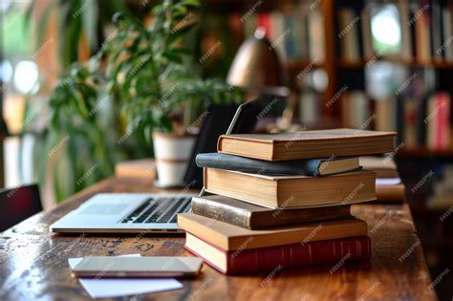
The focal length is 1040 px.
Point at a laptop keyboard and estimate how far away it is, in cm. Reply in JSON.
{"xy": [159, 210], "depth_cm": 155.5}
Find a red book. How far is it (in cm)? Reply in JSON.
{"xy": [280, 253], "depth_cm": 124.6}
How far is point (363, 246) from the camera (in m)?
1.288
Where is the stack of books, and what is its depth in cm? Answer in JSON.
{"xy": [283, 200], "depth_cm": 124.6}
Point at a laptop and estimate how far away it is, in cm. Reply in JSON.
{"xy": [159, 204], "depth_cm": 160.8}
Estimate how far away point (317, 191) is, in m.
1.268
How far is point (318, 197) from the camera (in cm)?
126.9
